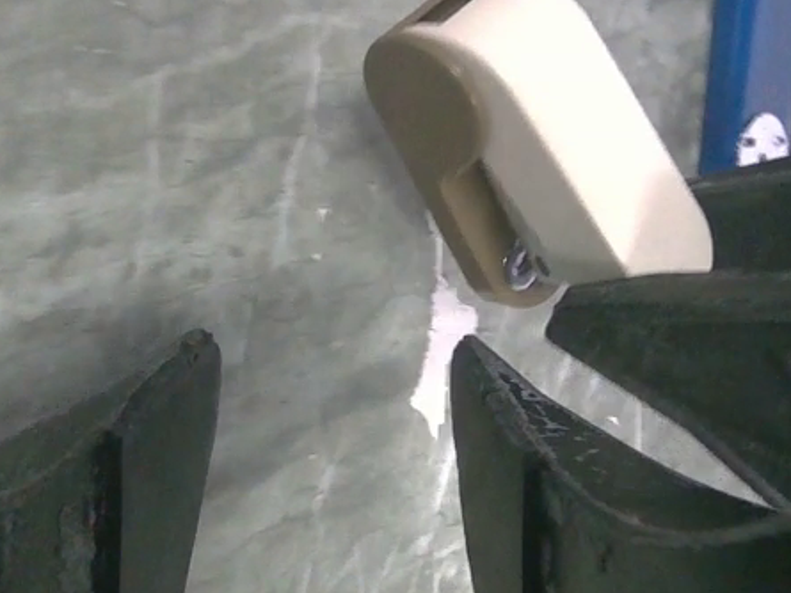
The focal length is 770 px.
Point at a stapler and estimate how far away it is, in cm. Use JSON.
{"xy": [550, 181], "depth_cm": 12.1}
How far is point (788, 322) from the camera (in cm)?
10.5
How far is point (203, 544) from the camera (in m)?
0.160
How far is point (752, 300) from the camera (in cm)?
10.9
